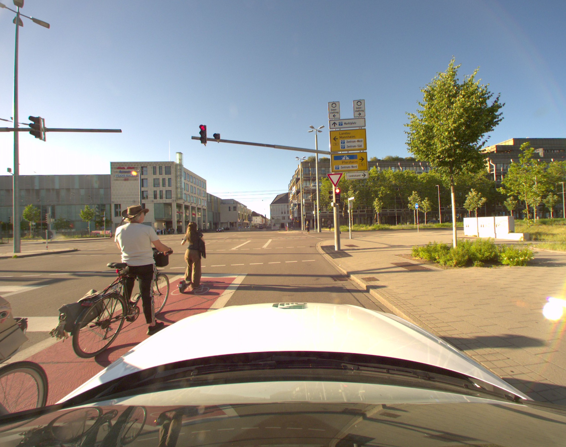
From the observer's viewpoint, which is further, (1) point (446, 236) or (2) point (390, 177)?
(2) point (390, 177)

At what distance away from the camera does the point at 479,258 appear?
20.5 feet

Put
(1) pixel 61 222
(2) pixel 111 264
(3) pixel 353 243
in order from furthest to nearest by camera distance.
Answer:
(1) pixel 61 222
(3) pixel 353 243
(2) pixel 111 264

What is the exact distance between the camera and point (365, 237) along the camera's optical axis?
64.4 feet

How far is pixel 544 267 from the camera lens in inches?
216

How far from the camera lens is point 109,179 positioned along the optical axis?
60.3 meters

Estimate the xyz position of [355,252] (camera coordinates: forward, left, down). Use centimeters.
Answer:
(1005, -324, 142)

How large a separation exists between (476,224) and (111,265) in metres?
20.4

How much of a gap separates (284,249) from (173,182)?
60815 millimetres

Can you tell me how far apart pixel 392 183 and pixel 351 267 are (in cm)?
6214

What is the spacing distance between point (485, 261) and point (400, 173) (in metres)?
64.7

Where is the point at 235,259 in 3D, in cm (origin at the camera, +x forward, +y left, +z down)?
(901, 221, 156)

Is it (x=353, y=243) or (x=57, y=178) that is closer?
(x=353, y=243)

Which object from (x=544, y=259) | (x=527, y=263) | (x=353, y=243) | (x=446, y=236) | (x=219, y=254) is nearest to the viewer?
(x=527, y=263)

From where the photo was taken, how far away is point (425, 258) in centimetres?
722

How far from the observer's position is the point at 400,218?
69624 millimetres

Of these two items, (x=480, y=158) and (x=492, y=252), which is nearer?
(x=492, y=252)

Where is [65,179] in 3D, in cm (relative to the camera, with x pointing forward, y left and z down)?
(5953, 6222, -1196)

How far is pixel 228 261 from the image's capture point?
882cm

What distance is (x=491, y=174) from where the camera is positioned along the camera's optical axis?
6980cm

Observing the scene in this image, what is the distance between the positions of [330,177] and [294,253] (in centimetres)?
440

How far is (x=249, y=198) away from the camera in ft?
111

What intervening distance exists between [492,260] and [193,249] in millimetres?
8694
